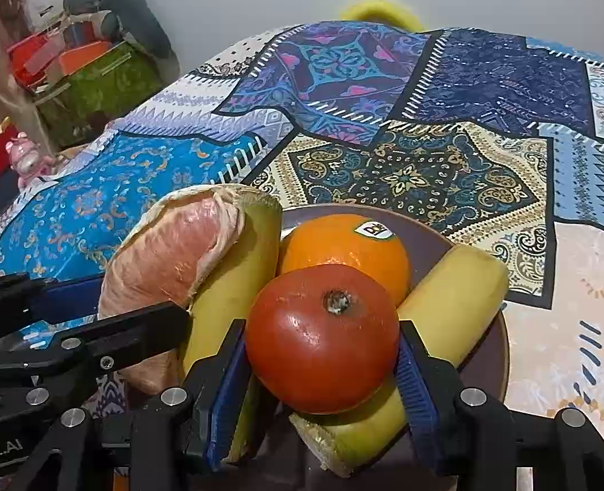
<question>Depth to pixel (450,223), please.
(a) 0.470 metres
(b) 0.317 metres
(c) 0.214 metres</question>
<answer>(c) 0.214 metres</answer>
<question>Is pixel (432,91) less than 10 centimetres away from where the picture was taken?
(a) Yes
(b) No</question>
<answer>(b) No</answer>
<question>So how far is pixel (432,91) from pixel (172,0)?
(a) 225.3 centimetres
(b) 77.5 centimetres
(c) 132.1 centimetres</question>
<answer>(c) 132.1 centimetres</answer>
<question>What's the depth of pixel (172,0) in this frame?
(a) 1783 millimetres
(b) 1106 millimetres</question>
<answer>(b) 1106 millimetres</answer>
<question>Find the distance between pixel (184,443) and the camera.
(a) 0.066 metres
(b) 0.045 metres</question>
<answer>(a) 0.066 metres</answer>
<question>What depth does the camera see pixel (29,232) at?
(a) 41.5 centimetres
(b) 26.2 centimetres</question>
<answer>(b) 26.2 centimetres</answer>
